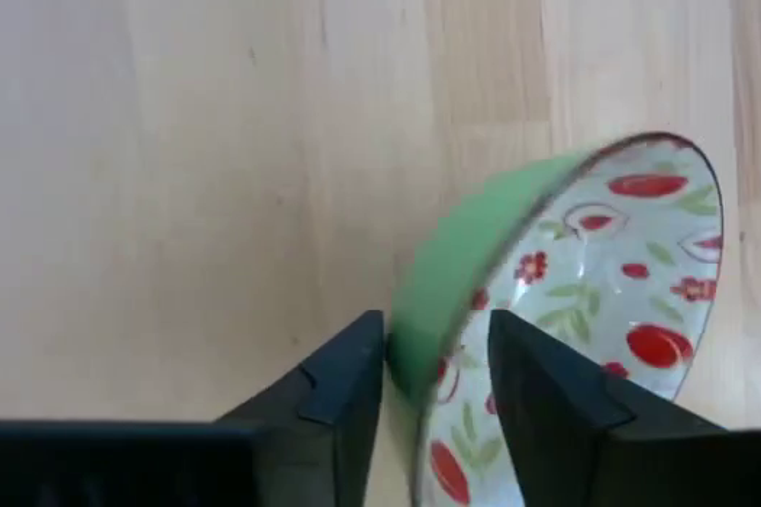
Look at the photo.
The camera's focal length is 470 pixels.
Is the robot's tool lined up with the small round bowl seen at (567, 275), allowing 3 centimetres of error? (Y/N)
N
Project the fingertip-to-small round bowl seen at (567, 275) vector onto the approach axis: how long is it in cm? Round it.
5 centimetres
